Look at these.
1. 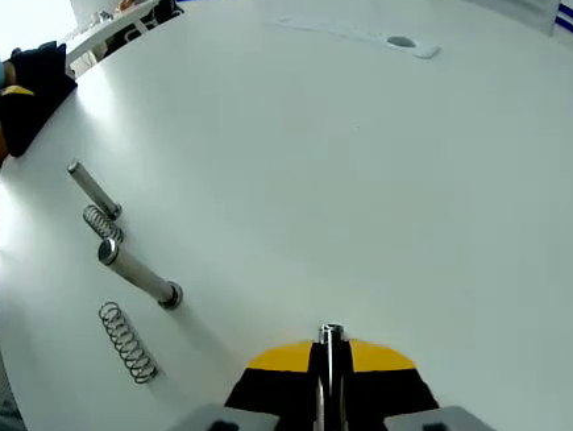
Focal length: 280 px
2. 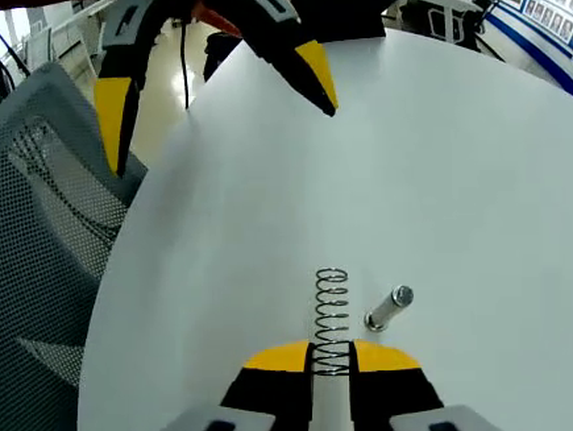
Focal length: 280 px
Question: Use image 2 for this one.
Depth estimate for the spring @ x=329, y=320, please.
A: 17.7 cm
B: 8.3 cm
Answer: A

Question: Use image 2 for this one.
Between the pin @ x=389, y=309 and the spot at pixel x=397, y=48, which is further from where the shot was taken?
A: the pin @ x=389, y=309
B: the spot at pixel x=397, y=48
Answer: B

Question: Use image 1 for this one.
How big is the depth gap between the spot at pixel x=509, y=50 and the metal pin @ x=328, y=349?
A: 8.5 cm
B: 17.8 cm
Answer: B

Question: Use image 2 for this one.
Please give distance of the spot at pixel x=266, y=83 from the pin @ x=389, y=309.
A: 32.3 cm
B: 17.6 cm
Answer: A

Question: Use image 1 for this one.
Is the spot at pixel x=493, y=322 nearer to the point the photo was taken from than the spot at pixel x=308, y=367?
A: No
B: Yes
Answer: A

